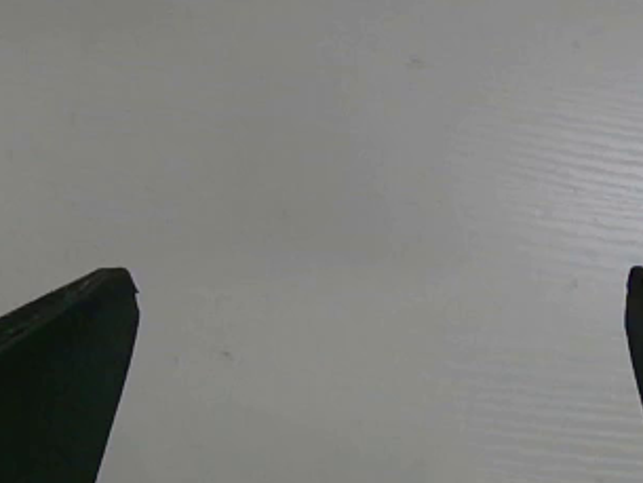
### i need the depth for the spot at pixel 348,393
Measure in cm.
29.2cm

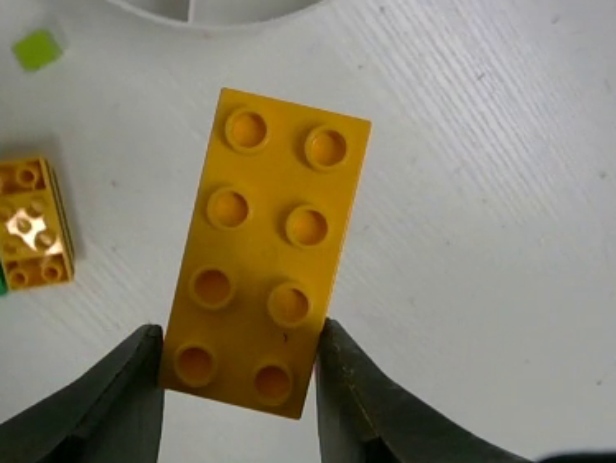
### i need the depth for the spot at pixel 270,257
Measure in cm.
13.1cm

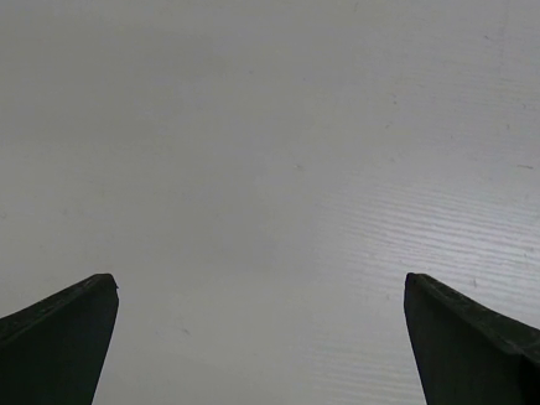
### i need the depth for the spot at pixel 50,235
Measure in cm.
31.2cm

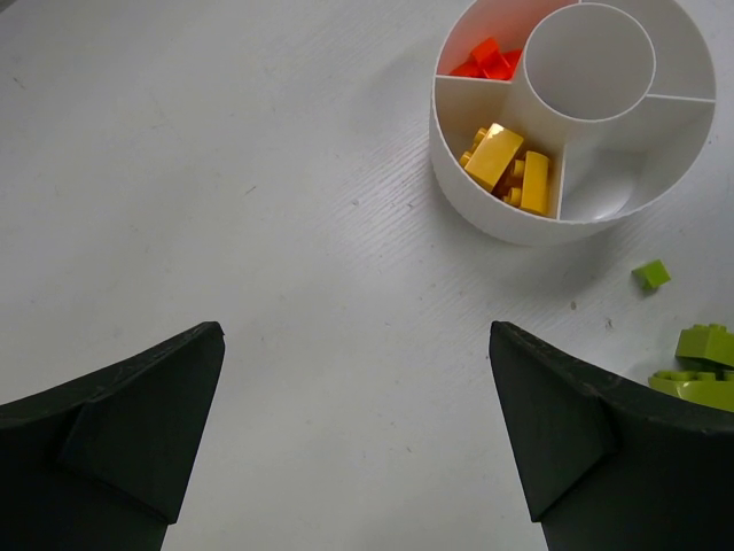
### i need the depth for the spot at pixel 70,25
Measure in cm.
37.9cm

